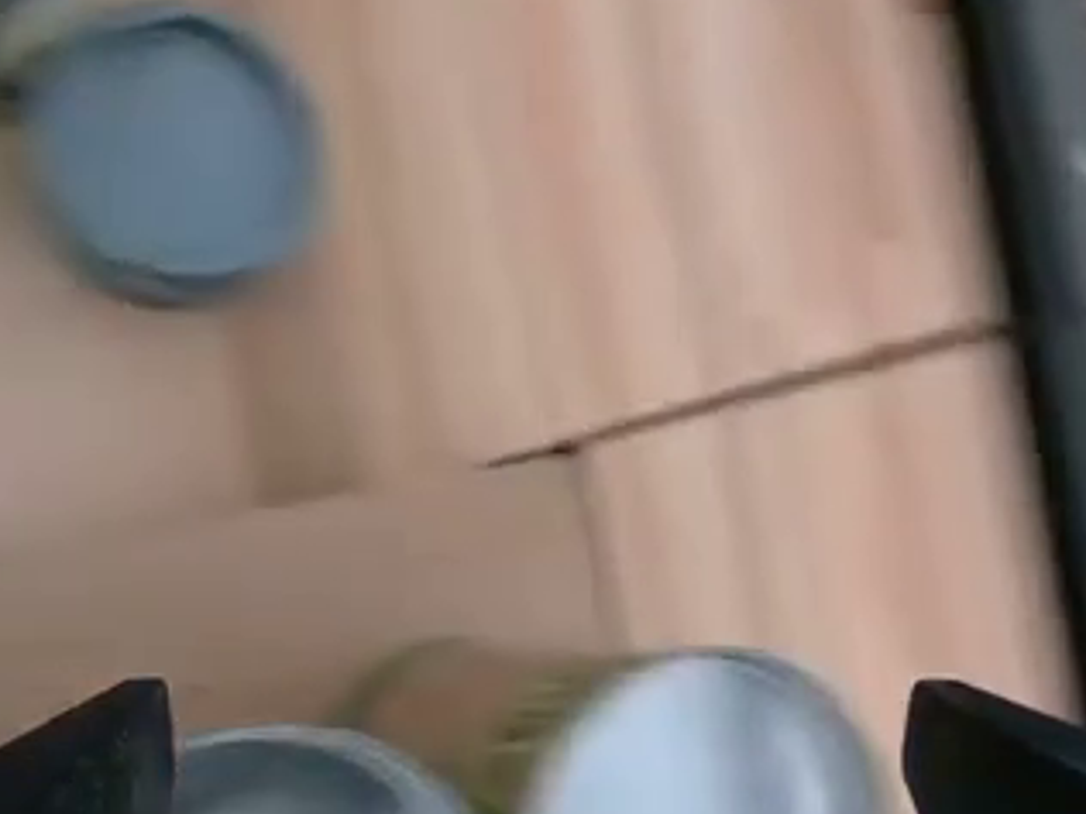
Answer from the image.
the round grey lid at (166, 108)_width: 0.06 m
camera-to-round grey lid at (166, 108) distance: 0.26 m
